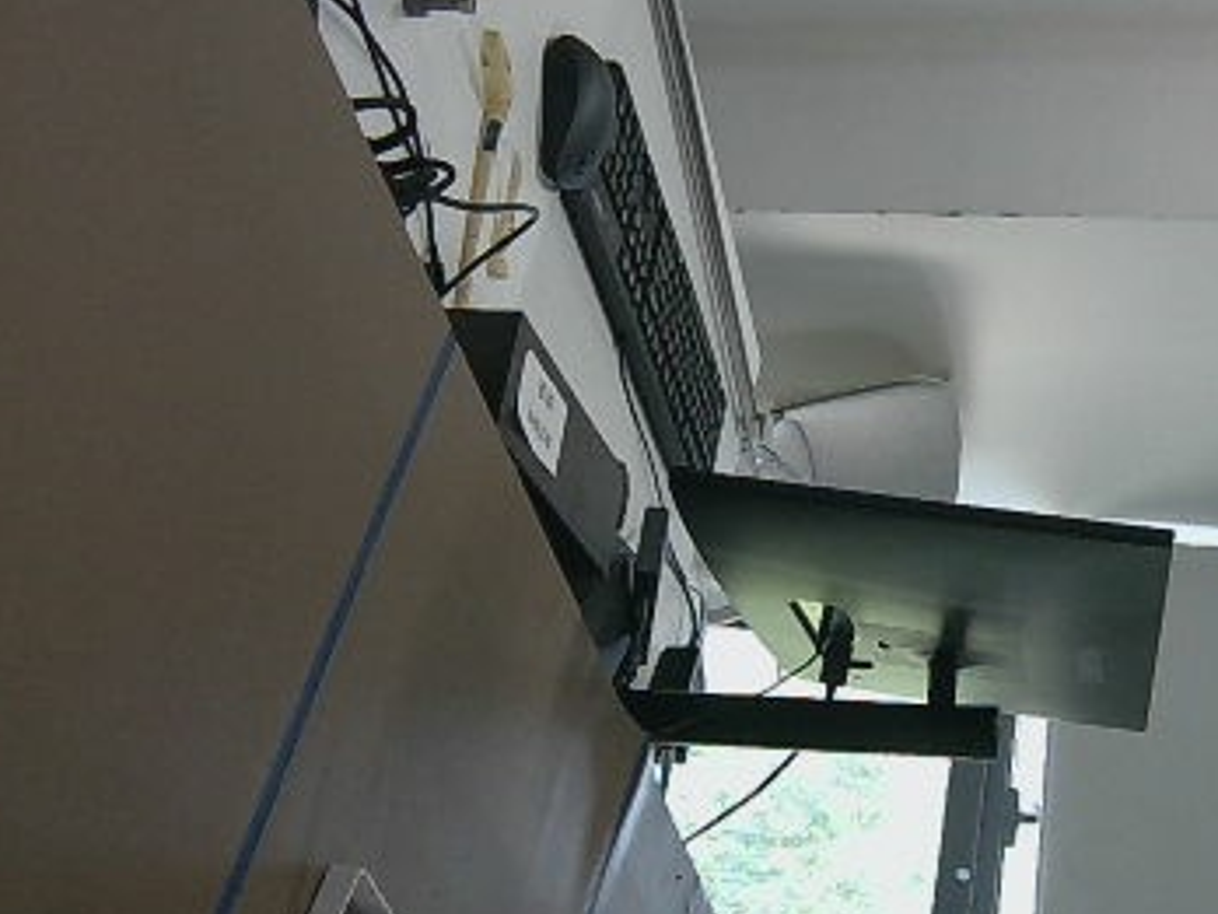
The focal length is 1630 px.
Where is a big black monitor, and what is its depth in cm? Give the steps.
Pixel: (974, 614)
Edge pixels: (738, 609), (1151, 658)
Size in the image = √((1151 - 738)² + (658 - 609)²) = 416 px
True size ≈ 30.8 cm
Distance = focal length · true size / size in the image = 1630 · 30.8 / 416 = 120.7 cm
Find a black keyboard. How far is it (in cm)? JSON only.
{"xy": [617, 218], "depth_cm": 125.4}
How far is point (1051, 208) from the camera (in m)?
2.343
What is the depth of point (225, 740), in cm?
60.2
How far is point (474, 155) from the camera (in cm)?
103.4
